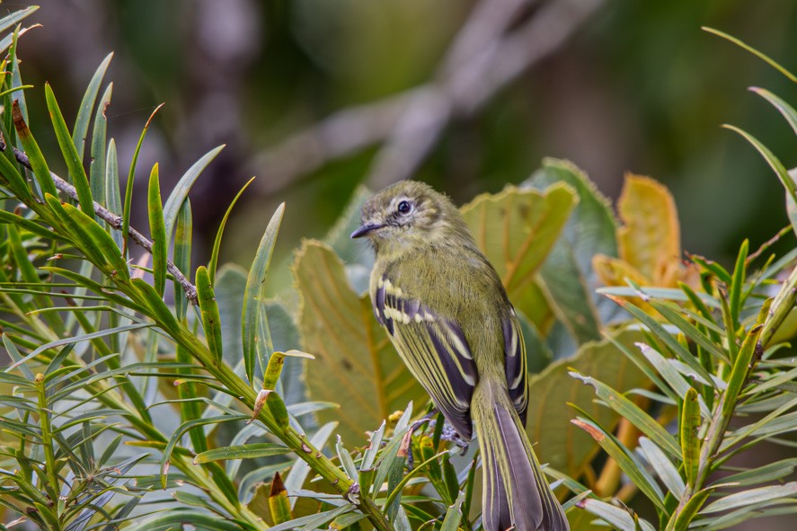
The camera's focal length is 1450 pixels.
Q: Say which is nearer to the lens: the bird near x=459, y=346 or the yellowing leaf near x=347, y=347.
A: The yellowing leaf
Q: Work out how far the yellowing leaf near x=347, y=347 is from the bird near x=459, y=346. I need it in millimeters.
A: ~82 mm
